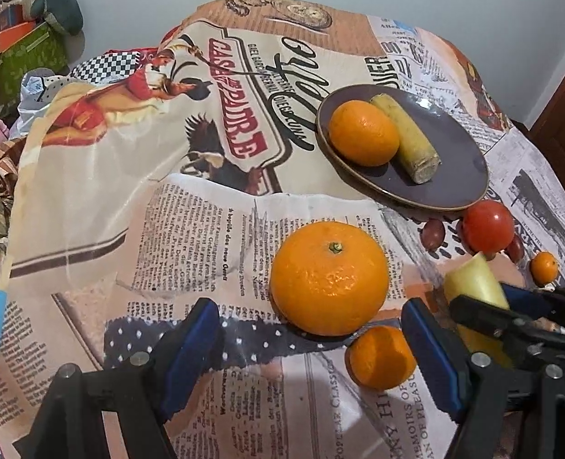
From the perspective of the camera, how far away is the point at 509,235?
0.587 ft

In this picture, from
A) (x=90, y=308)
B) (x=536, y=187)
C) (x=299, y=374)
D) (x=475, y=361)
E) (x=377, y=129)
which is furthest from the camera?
(x=536, y=187)

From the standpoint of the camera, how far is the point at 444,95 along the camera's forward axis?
0.37 meters

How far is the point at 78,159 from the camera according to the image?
0.19 metres

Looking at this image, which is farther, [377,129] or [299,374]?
[377,129]

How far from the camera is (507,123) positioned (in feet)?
1.25

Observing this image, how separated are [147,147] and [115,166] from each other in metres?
0.03

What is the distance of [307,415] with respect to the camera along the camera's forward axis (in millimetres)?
123

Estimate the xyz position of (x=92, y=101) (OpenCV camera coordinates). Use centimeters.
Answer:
(-18.8, -12.1, 20.7)

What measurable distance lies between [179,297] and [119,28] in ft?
4.77

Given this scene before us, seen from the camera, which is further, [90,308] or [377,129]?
[377,129]

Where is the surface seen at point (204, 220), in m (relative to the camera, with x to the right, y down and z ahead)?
(-0.054, -0.006, 0.189)

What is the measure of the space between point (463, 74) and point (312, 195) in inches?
18.23

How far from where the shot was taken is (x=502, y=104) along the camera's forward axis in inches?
55.16

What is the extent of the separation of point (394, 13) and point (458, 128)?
1203 mm

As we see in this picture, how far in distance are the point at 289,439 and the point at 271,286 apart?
8.4 cm

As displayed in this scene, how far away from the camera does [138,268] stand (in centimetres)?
16.9

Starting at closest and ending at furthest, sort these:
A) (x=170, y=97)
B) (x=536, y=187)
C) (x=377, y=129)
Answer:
(x=377, y=129) → (x=170, y=97) → (x=536, y=187)

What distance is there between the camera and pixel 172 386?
0.07 meters

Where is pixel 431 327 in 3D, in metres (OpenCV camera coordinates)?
(0.051, 0.035, 0.084)

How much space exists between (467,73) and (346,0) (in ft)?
2.95

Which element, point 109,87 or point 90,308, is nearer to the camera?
point 90,308

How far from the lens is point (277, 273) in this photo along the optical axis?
0.15 m
